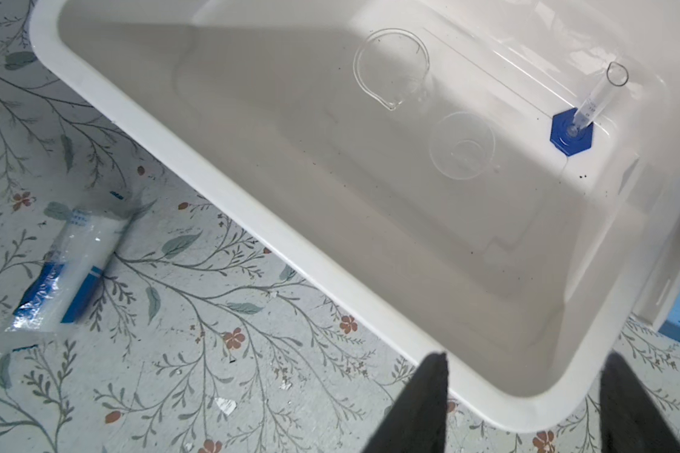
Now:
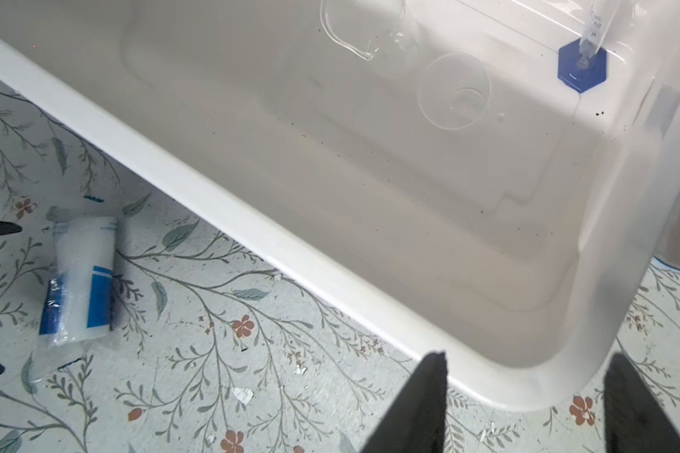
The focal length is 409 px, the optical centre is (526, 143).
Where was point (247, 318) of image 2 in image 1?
[239, 331]
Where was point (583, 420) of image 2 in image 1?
[544, 452]
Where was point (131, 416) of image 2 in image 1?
[108, 419]
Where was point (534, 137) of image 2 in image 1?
[524, 190]
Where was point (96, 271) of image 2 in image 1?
[90, 270]
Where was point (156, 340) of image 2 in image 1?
[144, 345]
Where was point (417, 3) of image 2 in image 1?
[432, 58]
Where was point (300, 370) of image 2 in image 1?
[285, 386]
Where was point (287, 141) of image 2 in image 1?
[297, 167]
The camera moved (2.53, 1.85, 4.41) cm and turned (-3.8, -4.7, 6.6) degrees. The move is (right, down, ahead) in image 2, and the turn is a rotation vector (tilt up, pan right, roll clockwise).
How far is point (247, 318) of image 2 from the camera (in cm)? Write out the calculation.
Match in image 1: (239, 331)
Lens distortion: small, but non-square pixels can throw off triangulation
Estimated depth ≈ 30.9 cm
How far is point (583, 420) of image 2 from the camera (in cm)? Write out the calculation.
Match in image 1: (544, 452)
Lens distortion: small, but non-square pixels can throw off triangulation
Estimated depth ≈ 28.6 cm
